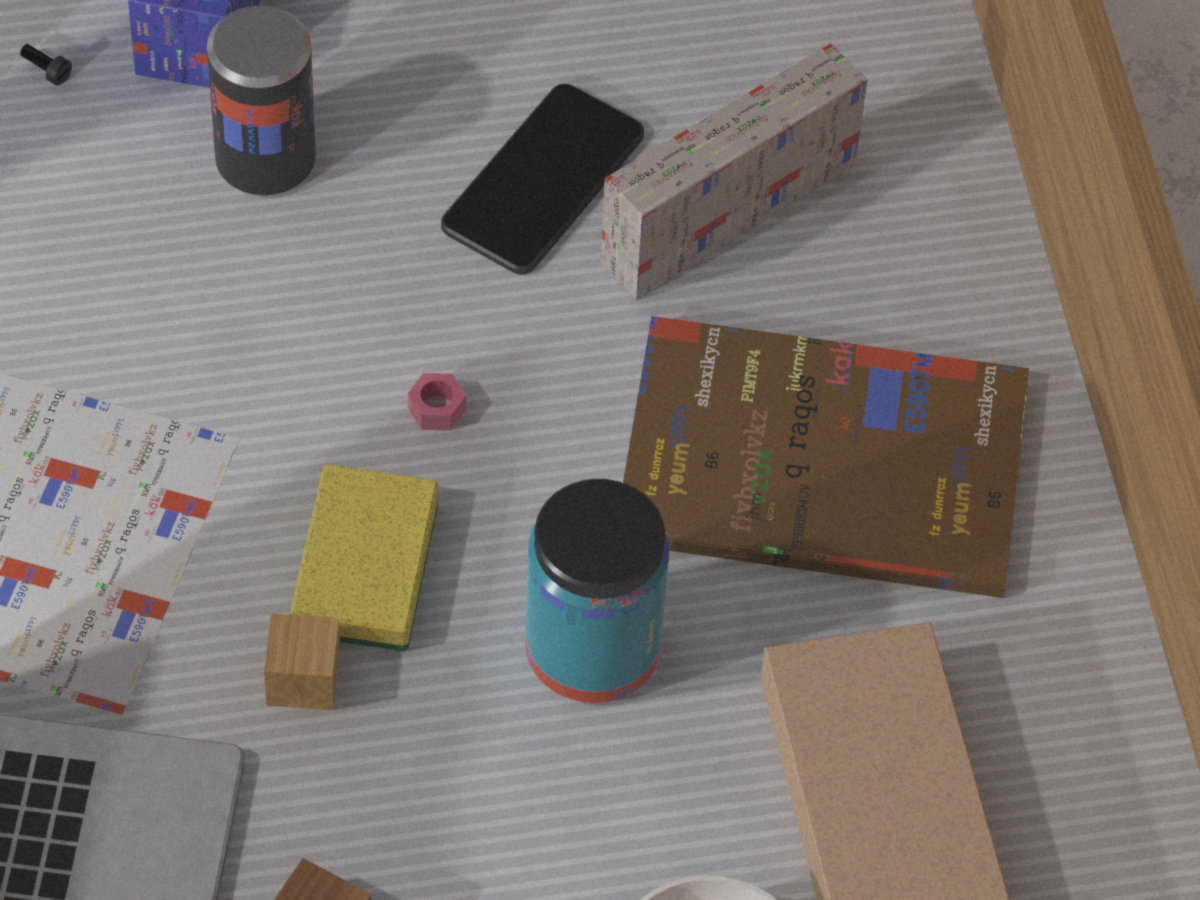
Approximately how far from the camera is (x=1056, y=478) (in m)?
2.563

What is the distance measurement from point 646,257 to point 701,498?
0.554 ft

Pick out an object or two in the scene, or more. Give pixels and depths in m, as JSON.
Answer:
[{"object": "bolt", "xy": [50, 65], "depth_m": 2.696}, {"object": "book", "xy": [829, 455], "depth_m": 2.552}]

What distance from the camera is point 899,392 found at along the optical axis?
2.580 metres

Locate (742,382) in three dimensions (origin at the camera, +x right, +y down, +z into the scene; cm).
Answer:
(9.0, -4.3, 258.1)

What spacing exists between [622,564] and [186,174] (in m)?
0.490

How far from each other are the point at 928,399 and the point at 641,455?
18.8cm

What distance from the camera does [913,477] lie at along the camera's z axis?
2.545 metres

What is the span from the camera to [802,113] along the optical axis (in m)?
2.602

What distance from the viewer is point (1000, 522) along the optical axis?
99.56 inches

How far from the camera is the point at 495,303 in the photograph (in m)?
2.623

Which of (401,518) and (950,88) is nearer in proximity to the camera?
(401,518)

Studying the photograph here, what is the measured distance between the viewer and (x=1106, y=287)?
8.263ft

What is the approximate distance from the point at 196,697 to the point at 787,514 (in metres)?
0.382

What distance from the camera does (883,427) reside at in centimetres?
256.5

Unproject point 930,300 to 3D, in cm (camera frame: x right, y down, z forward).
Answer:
(21.4, -9.7, 263.6)
